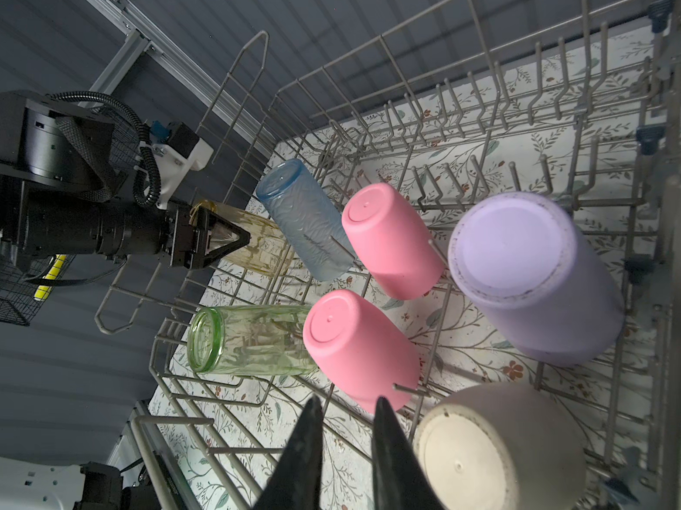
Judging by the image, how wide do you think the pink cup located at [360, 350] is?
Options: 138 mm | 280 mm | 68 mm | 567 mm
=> 68 mm
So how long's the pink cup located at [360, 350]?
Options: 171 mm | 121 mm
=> 121 mm
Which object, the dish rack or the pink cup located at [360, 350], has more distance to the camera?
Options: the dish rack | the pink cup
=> the dish rack
